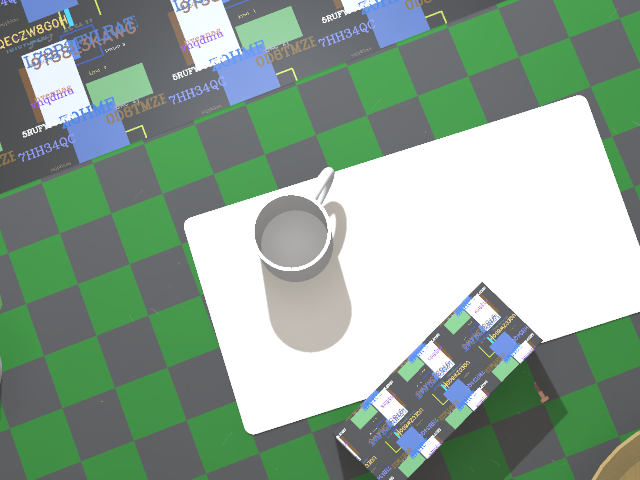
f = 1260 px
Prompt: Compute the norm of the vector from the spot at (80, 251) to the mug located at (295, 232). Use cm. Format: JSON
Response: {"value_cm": 20.2}

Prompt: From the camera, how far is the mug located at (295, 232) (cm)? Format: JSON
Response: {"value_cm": 117.3}

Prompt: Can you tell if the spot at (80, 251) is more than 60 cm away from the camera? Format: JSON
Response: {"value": true}

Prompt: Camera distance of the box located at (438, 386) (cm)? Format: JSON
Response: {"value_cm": 108.4}

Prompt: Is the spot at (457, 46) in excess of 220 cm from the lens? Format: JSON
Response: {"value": false}

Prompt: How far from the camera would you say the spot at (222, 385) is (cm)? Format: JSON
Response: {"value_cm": 116.0}

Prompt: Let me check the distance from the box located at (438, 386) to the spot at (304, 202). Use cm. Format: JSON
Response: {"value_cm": 20.1}

